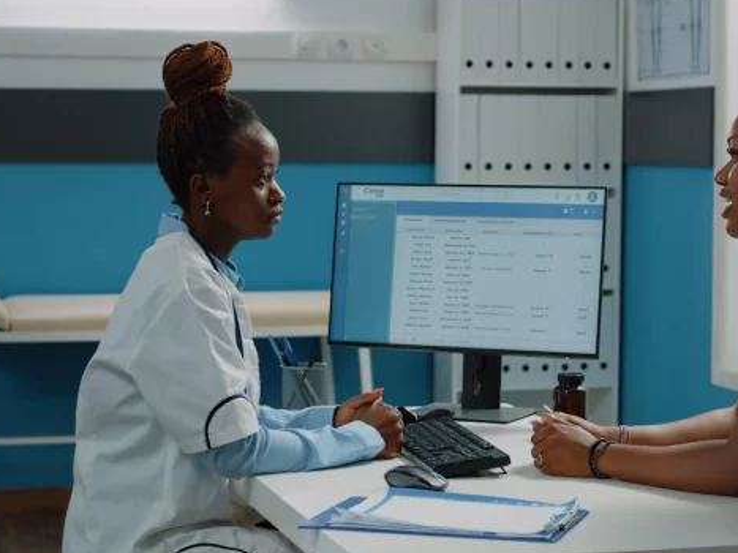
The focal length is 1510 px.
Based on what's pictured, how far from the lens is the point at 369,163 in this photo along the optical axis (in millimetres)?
4837

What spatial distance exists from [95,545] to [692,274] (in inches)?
104

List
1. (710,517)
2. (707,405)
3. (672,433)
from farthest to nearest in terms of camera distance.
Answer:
(707,405), (672,433), (710,517)

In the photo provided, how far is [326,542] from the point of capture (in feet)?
5.43

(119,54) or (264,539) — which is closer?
(264,539)

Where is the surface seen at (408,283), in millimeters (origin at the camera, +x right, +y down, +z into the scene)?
(68, 12, 2583)

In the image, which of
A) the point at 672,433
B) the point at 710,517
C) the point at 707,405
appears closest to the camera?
the point at 710,517

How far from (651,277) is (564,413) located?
234 centimetres

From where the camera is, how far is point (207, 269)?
202 cm

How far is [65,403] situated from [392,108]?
1.39 m

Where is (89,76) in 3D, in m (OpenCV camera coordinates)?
(-0.86, -0.61, 4.61)

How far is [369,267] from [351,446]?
595 mm

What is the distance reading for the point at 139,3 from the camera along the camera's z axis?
15.3 ft

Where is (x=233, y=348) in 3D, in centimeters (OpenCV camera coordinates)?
(-18, 9, 197)

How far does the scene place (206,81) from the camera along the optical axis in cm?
210

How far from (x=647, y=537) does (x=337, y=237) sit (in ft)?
3.58

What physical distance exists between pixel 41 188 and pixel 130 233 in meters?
0.30

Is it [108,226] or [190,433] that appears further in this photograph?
[108,226]

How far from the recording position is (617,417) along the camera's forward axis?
478 centimetres

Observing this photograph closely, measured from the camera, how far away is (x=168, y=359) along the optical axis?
193cm

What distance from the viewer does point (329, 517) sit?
172 centimetres

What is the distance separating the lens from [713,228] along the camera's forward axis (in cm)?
411

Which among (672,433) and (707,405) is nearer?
(672,433)
